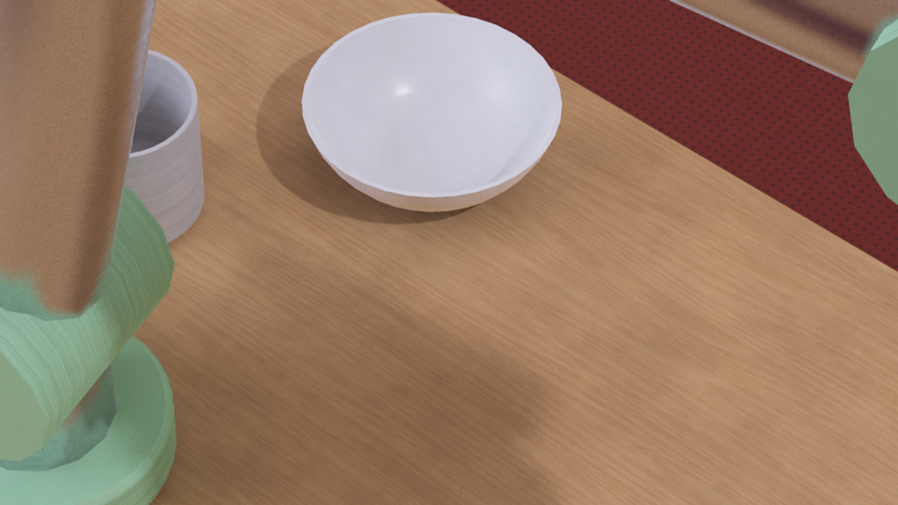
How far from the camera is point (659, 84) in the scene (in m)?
2.76

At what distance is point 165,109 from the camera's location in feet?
5.31

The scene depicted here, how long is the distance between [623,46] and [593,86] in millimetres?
66

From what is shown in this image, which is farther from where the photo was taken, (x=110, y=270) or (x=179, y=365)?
(x=179, y=365)

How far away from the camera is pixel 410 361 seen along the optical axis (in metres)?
1.54

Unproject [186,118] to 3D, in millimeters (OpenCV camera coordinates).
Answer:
(-151, -77, 1606)

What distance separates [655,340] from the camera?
5.111 ft

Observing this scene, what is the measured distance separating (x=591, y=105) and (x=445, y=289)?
0.17 meters

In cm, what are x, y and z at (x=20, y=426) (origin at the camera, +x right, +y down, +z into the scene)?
(-21.1, 8.5, 137.2)

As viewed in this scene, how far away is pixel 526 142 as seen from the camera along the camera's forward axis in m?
1.63

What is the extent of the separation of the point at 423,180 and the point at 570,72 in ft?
3.79

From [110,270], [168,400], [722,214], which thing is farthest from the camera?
[722,214]

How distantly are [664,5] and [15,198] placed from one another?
5.363 ft

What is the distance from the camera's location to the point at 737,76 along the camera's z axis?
276.9cm

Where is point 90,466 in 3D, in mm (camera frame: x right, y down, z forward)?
(-186, 111, 1450)

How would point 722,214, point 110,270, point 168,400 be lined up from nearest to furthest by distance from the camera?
1. point 110,270
2. point 168,400
3. point 722,214

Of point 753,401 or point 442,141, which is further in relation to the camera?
point 442,141

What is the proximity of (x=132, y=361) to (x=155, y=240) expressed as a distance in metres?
0.11

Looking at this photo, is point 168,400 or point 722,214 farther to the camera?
point 722,214

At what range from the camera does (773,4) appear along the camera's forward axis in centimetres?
100.2

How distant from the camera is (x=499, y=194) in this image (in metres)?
1.63

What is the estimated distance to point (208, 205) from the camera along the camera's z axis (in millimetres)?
1622

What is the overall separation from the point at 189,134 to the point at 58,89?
0.35m
